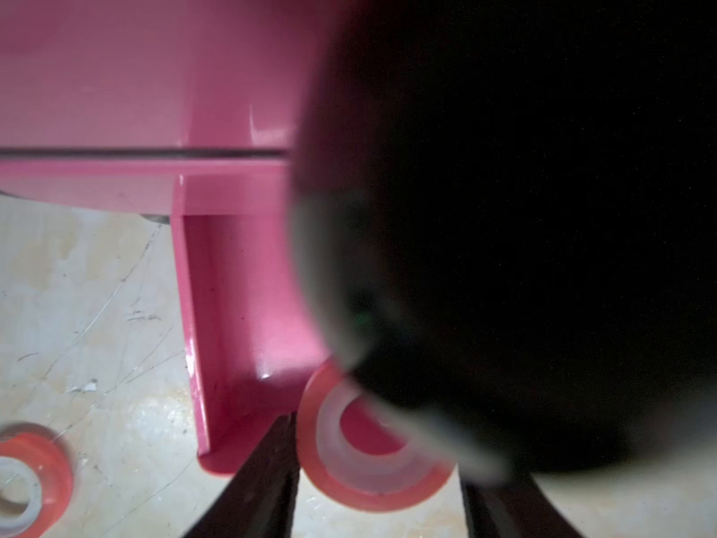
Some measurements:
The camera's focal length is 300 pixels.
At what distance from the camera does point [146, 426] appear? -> 0.175 metres
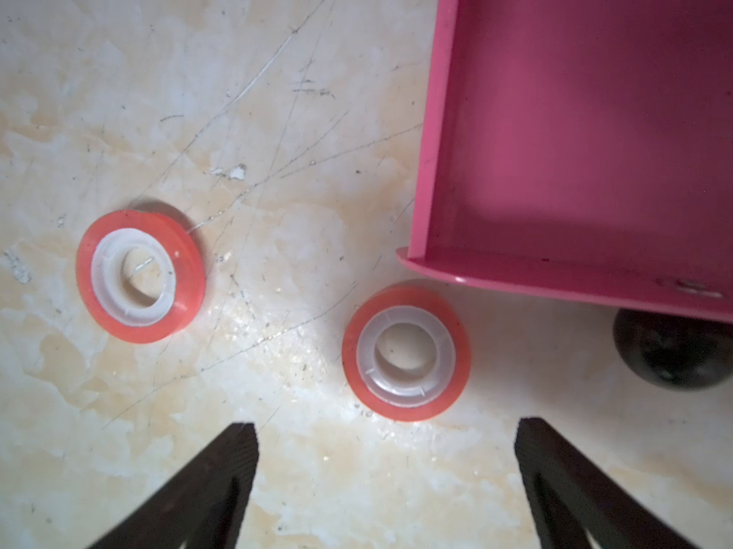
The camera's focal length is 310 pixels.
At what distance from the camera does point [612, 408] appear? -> 0.123 metres
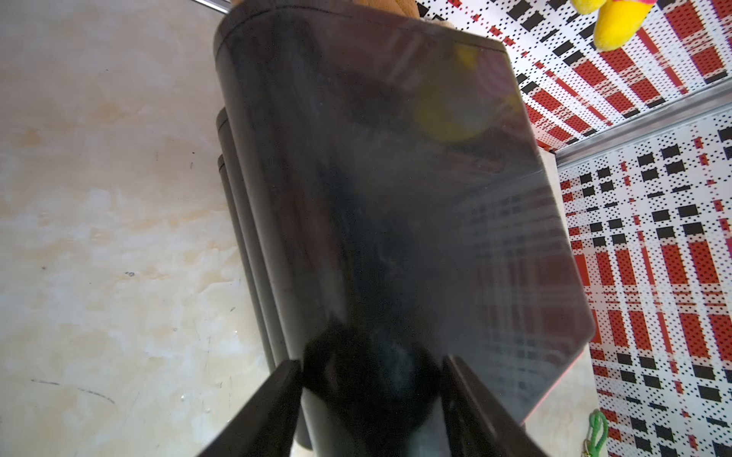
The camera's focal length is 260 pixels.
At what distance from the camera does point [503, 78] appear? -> 0.180 metres
